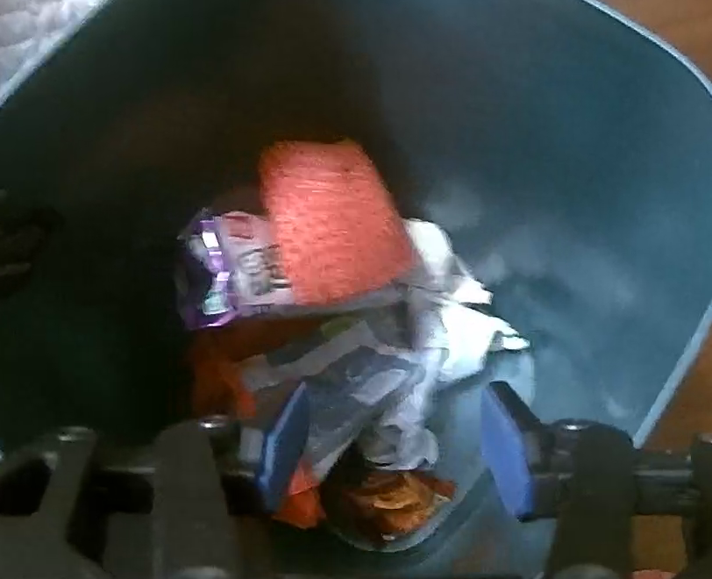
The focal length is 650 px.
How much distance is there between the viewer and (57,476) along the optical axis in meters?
0.08

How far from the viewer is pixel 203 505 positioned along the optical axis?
0.246ft

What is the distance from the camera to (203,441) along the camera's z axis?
0.306 feet

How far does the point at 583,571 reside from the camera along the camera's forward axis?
0.193 ft

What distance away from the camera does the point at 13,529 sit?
64 millimetres

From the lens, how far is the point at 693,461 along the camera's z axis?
82 mm

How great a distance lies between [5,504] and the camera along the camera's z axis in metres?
0.08

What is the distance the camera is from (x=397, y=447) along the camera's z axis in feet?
1.07
